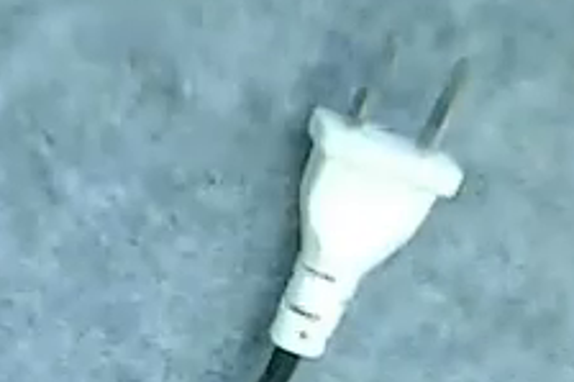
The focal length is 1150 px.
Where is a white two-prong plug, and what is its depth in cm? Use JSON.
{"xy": [372, 183], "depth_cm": 17.9}
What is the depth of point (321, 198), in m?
0.180
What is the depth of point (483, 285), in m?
0.197
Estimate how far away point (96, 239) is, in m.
0.192
